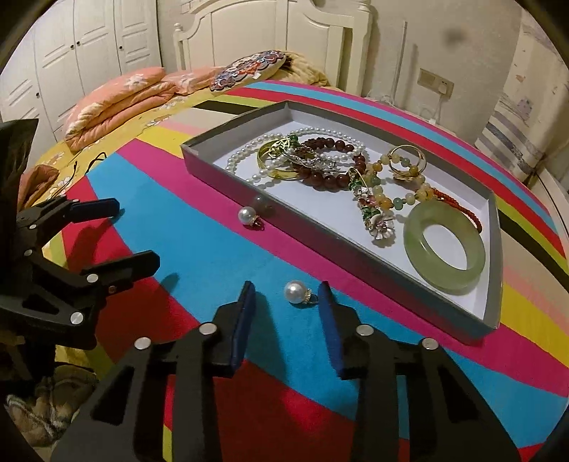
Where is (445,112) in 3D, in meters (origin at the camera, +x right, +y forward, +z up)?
(0.758, 0.709, 0.581)

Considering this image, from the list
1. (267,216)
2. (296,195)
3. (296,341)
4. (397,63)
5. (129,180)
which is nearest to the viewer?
(296,341)

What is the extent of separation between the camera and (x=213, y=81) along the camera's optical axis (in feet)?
2.590

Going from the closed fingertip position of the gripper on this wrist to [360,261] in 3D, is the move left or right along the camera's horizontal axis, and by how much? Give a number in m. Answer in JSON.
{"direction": "right", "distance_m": 0.042}

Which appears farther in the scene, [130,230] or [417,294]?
[130,230]

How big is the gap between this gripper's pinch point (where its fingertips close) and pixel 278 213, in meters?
0.053

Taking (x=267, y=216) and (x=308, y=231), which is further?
(x=267, y=216)

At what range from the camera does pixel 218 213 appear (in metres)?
0.171

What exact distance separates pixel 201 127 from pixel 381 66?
990 millimetres

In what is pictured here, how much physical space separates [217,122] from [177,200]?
180 millimetres

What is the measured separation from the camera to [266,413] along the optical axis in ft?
0.280

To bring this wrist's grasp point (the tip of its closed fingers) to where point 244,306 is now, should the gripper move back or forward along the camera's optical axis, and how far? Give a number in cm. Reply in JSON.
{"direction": "back", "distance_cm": 3.5}

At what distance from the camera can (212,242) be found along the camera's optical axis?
15.3 centimetres

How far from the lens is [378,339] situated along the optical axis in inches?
2.71

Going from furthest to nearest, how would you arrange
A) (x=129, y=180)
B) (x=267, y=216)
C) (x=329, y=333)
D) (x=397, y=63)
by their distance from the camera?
(x=397, y=63), (x=129, y=180), (x=267, y=216), (x=329, y=333)

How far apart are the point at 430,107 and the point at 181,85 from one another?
1365mm

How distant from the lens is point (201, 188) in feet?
0.626

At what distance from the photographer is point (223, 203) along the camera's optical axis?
17.8cm

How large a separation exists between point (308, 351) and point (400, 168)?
0.684ft

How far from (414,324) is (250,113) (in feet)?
0.872

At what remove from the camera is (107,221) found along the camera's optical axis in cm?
16.7

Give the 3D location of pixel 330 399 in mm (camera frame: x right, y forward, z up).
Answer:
(24, 90, -87)

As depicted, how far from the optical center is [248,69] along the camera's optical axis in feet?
2.280

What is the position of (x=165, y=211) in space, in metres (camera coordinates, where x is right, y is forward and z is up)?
(-0.106, 0.173, 0.020)

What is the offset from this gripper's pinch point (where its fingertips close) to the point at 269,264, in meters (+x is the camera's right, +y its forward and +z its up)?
(-0.012, 0.014, 0.017)

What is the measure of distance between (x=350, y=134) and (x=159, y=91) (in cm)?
123.5

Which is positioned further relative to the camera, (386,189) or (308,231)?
(386,189)
